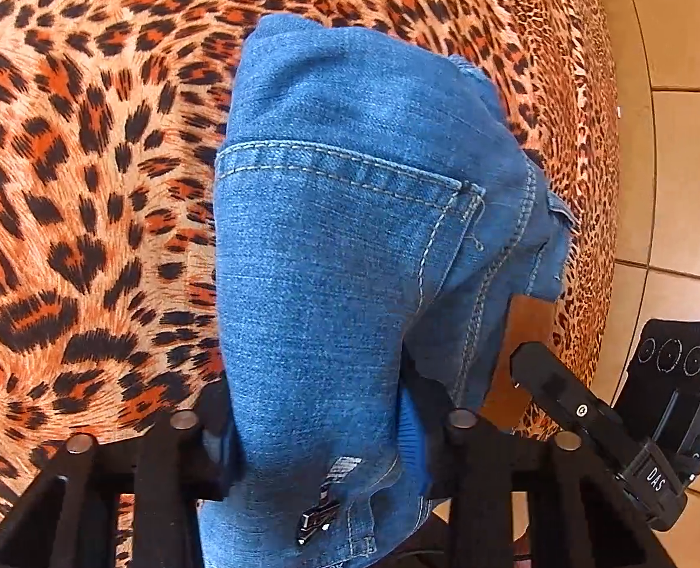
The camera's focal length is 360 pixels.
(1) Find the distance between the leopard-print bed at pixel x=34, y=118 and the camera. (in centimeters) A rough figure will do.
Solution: 8 cm
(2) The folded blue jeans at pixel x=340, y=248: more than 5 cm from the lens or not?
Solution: yes
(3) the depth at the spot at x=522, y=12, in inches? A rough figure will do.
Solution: 9 in
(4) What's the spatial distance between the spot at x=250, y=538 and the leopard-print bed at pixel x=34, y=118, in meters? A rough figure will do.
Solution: 0.15 m
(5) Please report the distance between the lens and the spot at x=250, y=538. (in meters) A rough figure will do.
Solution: 0.09 m
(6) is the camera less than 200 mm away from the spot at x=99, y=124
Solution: yes
